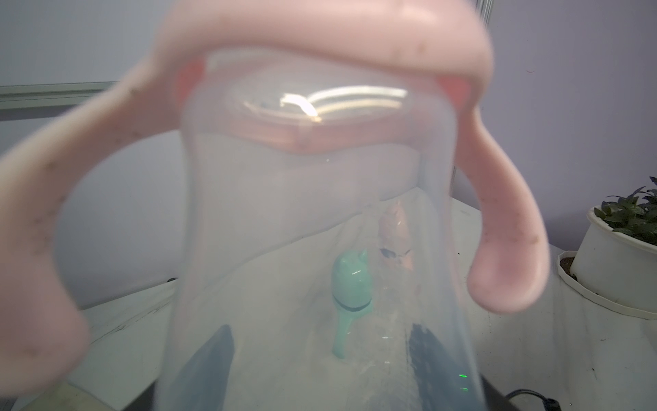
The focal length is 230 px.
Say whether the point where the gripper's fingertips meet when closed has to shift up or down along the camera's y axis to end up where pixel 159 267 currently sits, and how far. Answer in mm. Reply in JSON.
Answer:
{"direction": "down", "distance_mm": 96}

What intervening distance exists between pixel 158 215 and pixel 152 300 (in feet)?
0.568

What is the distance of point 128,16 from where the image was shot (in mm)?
376

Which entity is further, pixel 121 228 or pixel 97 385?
pixel 121 228

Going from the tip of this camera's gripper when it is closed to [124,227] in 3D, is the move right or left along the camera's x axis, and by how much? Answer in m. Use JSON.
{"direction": "left", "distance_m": 0.428}

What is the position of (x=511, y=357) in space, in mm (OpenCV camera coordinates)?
(310, 238, 380)

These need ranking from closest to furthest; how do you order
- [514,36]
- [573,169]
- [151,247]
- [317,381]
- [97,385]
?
[317,381], [97,385], [151,247], [573,169], [514,36]

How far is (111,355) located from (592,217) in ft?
3.069

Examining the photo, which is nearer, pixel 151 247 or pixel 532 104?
pixel 151 247

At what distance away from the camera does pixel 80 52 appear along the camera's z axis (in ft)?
1.217

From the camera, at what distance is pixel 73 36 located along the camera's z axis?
360mm

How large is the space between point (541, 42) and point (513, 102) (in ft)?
0.459

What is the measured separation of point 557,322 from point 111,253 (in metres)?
0.906

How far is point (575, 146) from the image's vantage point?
1.908 feet

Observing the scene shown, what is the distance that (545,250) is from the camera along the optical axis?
7.5 cm

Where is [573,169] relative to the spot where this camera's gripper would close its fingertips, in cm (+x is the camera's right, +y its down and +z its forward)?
(64.6, -13.1, 49.9)

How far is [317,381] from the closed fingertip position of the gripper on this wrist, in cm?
27.3

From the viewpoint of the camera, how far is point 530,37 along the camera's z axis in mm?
611

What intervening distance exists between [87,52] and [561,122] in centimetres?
102.1

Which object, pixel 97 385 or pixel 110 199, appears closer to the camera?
pixel 97 385

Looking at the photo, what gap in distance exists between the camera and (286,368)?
0.786 feet

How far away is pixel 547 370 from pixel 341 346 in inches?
13.05

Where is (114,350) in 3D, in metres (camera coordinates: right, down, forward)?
(-0.373, 0.248, 0.412)

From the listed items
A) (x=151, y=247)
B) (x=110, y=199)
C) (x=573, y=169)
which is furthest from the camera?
(x=573, y=169)

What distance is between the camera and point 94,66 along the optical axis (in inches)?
15.07

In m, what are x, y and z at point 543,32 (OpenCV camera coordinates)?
(0.562, -0.404, 0.586)

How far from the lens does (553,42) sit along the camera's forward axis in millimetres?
576
